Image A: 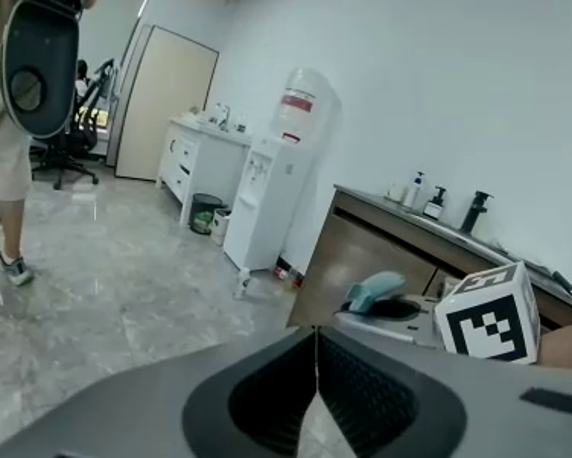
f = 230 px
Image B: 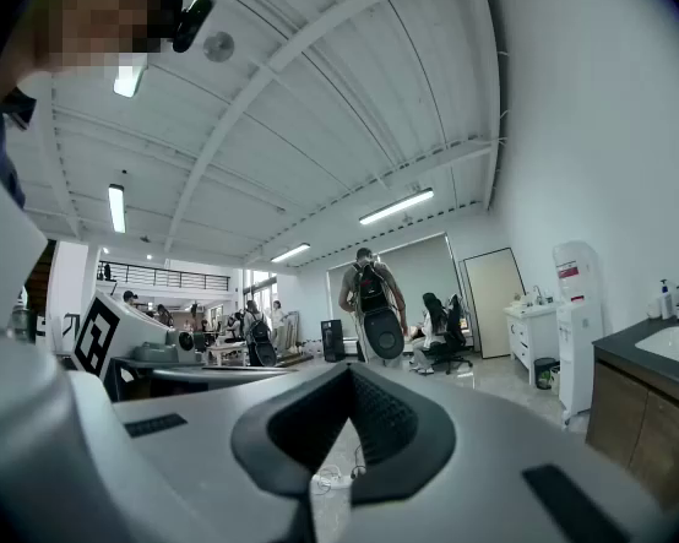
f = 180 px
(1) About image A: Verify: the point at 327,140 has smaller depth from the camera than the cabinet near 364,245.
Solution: No
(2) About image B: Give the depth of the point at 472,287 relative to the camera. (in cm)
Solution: ~300 centimeters
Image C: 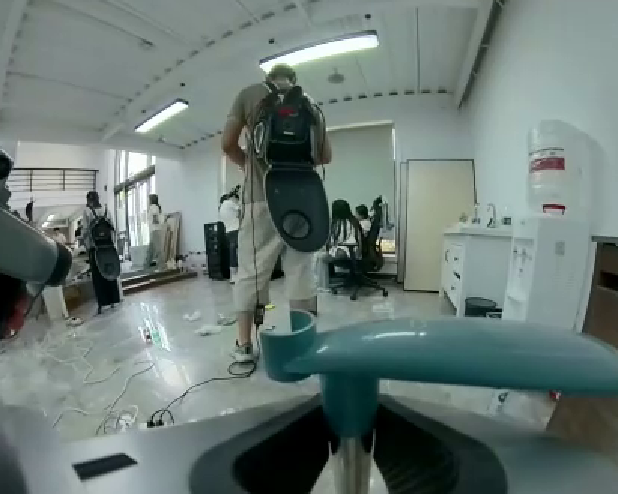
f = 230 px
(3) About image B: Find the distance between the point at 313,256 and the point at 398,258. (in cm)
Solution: ~252 centimeters
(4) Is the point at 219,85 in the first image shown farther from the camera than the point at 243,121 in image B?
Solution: Yes
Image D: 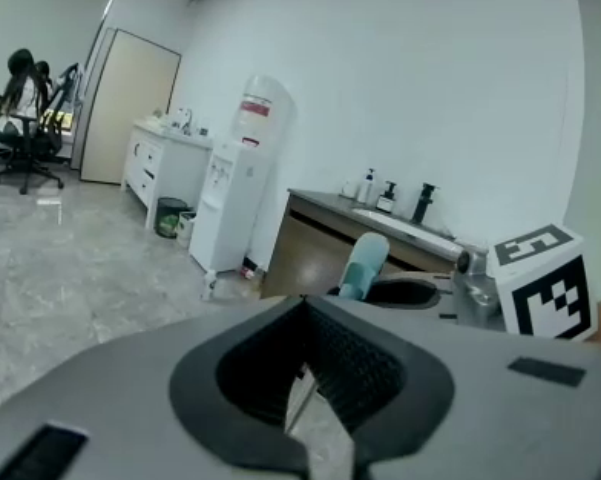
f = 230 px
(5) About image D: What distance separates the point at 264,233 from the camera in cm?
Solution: ~163 centimeters
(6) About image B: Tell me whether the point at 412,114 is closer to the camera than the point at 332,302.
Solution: Yes
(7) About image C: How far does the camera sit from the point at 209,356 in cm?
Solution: ~144 centimeters
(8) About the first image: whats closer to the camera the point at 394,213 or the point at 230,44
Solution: The point at 394,213
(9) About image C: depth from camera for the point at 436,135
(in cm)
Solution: ~306 centimeters
